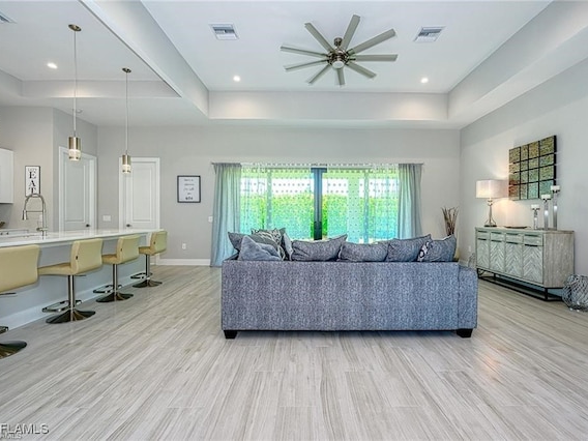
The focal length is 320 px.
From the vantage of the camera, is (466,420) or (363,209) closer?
(466,420)

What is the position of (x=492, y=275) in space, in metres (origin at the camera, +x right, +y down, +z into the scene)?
(3.58, 1.00, 5.53)

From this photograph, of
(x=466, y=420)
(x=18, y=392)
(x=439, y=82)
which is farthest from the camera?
(x=439, y=82)

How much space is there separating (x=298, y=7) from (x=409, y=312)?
3489 millimetres

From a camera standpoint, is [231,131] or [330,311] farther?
[231,131]

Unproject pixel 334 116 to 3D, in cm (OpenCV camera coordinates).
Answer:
(80, -202, 608)

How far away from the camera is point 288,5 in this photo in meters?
3.55

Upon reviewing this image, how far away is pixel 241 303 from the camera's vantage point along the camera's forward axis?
2.87 metres

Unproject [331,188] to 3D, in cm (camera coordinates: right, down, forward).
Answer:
(84, -70, 693)

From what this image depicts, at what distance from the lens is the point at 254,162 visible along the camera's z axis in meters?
6.90

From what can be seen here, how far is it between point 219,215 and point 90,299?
3056 millimetres

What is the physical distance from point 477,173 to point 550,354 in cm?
445

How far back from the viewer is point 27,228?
5.86 meters

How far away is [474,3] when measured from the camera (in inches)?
134

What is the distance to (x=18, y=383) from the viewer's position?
85.6 inches

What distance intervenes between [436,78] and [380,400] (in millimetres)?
5282

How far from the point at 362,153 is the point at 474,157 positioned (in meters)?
2.24

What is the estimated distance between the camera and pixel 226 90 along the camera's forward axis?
609 centimetres

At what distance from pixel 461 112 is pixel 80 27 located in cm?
583

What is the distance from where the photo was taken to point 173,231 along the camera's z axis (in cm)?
707

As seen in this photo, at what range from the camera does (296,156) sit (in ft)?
22.5

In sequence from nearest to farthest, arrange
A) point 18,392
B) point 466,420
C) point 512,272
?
point 466,420
point 18,392
point 512,272

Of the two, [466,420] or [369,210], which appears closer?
[466,420]
